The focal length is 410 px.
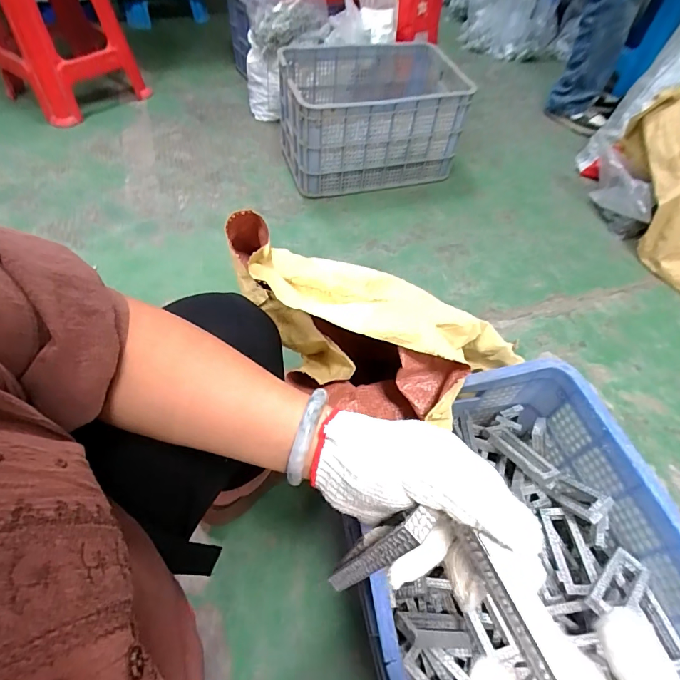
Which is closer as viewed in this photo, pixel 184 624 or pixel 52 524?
pixel 52 524

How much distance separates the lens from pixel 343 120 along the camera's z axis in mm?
1065

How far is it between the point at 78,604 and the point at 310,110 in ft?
3.612

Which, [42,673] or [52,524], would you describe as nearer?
[42,673]

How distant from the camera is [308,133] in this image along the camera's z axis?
43.40 inches

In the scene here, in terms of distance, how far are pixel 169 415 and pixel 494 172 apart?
1495 millimetres

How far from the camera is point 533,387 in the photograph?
639mm

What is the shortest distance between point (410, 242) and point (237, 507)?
82.7cm

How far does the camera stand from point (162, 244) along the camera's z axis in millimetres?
1163

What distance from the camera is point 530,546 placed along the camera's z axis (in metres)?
0.205

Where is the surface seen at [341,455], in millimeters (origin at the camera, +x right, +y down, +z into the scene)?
(1, 71, 250)

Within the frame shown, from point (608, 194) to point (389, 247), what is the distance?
0.712 m

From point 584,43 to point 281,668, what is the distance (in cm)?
210.3

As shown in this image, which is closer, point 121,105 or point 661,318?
point 661,318

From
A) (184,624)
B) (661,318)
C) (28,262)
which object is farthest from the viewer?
(661,318)

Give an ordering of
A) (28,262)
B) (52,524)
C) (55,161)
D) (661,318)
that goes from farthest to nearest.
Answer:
(55,161) > (661,318) > (28,262) > (52,524)

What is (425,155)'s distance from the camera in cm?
128.3

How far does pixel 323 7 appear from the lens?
155.9cm

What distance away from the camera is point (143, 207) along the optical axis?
1.185 m

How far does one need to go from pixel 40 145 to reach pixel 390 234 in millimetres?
1192

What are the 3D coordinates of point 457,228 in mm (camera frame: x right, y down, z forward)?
(359, -339, 1238)

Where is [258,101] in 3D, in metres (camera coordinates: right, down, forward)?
(-0.288, -0.841, 1.437)

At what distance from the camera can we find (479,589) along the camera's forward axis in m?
0.232
